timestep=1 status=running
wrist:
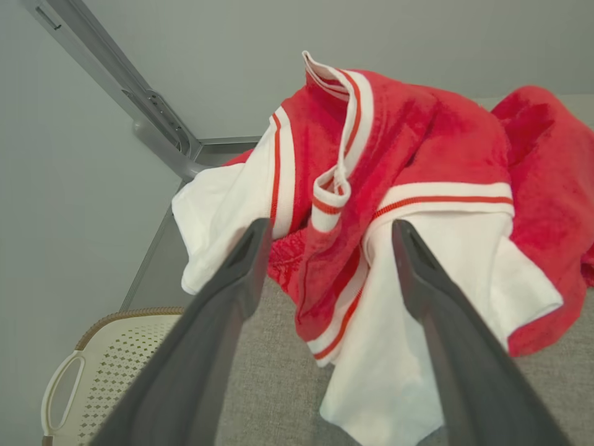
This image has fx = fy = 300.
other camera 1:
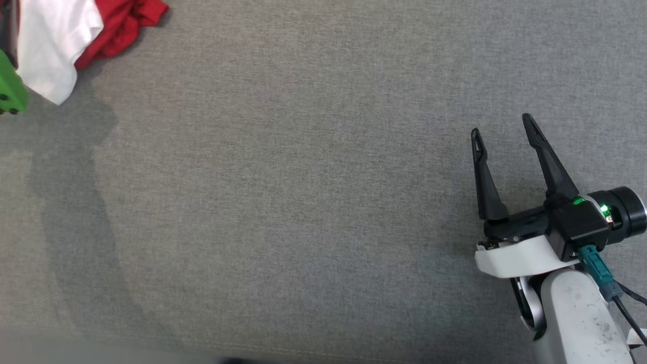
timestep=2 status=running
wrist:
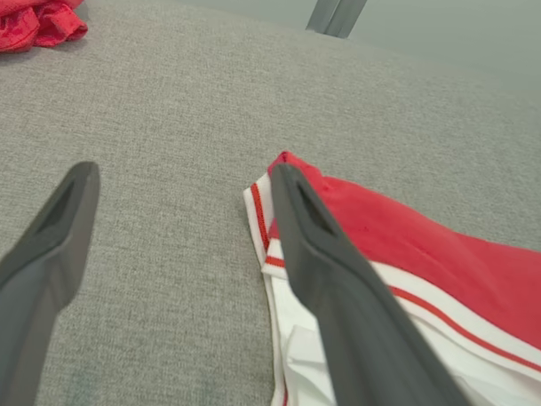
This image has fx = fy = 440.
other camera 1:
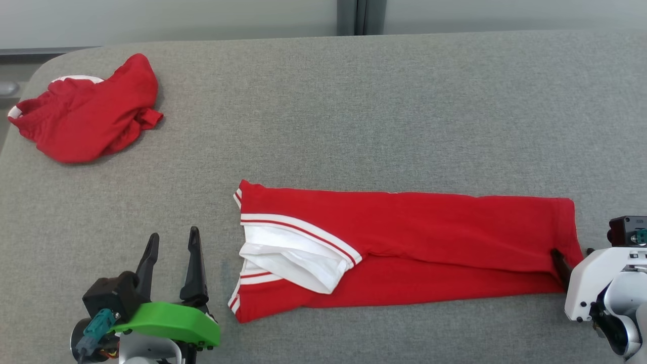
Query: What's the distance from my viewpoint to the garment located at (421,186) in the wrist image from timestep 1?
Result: about 13.2 centimeters
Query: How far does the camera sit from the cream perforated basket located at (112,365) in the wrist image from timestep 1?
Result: about 56.7 centimeters
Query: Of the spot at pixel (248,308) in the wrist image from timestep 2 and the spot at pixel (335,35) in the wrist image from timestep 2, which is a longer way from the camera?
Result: the spot at pixel (335,35) in the wrist image from timestep 2
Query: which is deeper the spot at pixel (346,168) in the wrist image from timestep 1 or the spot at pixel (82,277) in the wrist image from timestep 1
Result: the spot at pixel (82,277) in the wrist image from timestep 1
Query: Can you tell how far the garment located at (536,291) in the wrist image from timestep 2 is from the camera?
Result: about 25.5 centimeters
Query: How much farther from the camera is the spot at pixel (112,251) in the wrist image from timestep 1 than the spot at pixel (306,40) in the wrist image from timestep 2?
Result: 18.2 centimeters
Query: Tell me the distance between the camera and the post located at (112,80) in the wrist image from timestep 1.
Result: about 56.4 centimeters
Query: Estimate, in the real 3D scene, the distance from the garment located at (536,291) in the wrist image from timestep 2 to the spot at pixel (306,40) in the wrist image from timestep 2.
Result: about 26.8 centimeters
